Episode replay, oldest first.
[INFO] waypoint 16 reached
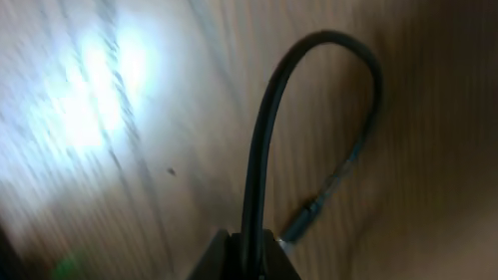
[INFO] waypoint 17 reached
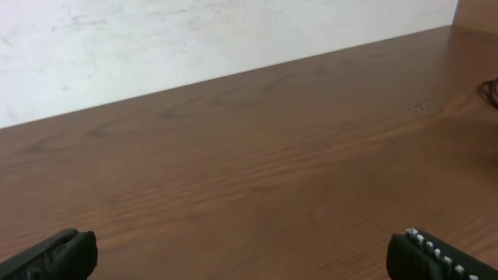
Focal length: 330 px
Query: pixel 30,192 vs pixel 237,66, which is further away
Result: pixel 237,66
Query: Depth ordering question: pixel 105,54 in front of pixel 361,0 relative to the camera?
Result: yes
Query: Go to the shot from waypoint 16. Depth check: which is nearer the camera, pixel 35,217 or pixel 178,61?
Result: pixel 178,61
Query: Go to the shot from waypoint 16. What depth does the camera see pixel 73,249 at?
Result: 237 mm
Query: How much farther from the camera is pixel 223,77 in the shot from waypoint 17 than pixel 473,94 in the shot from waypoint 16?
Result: 479 mm
